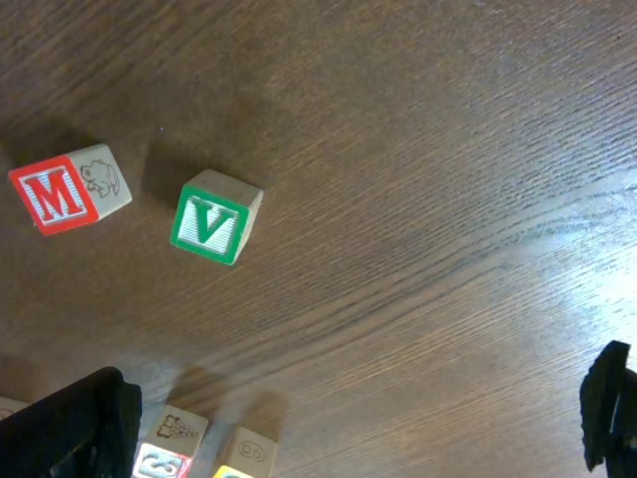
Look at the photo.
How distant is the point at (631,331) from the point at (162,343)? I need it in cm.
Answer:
26.2
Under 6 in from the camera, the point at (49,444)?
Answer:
yes
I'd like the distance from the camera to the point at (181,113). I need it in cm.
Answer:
20.1
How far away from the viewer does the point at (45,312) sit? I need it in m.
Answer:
0.250
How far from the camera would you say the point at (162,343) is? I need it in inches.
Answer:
9.9
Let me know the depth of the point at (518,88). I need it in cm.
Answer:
18.5
